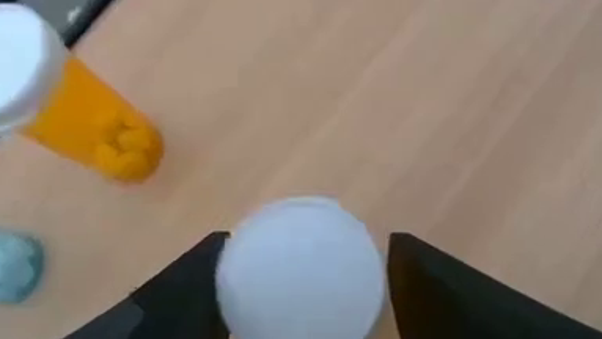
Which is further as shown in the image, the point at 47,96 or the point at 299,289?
the point at 47,96

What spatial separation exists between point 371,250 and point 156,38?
0.124 meters

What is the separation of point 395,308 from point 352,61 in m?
0.078

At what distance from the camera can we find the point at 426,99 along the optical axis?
0.146 m

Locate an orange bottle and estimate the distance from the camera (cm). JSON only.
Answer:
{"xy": [58, 107], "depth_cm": 10.9}

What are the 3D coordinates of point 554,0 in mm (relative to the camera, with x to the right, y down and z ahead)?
(71, -48, 148)

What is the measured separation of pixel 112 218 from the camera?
152 millimetres

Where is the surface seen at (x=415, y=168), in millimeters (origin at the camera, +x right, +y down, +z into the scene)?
(31, 0, 141)

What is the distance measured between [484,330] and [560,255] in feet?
0.230

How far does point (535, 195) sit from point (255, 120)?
0.079 m

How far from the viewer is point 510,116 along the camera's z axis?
5.54 inches

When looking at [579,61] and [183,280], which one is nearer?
[183,280]

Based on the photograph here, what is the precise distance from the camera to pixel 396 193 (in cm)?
14.0

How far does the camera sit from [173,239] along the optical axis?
147 millimetres

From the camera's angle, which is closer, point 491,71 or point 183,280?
point 183,280

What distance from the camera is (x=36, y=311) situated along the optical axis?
0.147m

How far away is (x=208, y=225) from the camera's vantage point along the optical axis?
146 millimetres

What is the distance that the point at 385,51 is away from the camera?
15.3 cm
